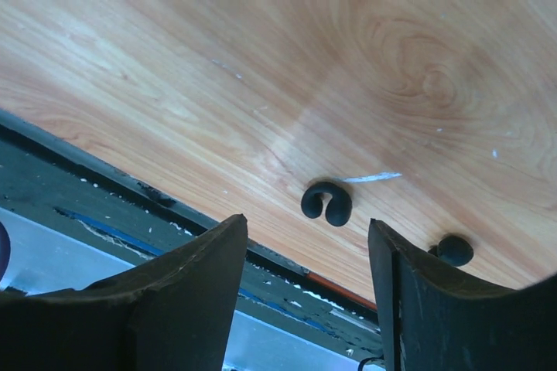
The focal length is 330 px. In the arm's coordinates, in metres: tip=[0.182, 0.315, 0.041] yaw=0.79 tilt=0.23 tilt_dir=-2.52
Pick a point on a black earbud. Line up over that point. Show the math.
Black earbud: pixel (340, 205)
Where the gripper would land: (318, 182)
Offset right in the picture ≈ 0.013 m
Offset up in the picture ≈ -0.007 m
Picture right, in the arm's axes = (cos(yaw), sin(yaw)) = (cos(0.79), sin(0.79)) = (0.704, 0.710)
Picture up, in the arm's axes = (-sin(yaw), cos(yaw)) = (-0.710, 0.704)
Move = offset right × picture right + offset up × picture up = 0.013 × (0.704, 0.710) + (-0.007) × (-0.710, 0.704) = (0.014, 0.004) m
Goal = tip + move = (0.182, 0.315) + (0.014, 0.004) = (0.196, 0.319) m
Distance to move = √(0.014² + 0.004²) = 0.015 m
Already lined up (within 0.02 m)? 0.015 < 0.02, so yes
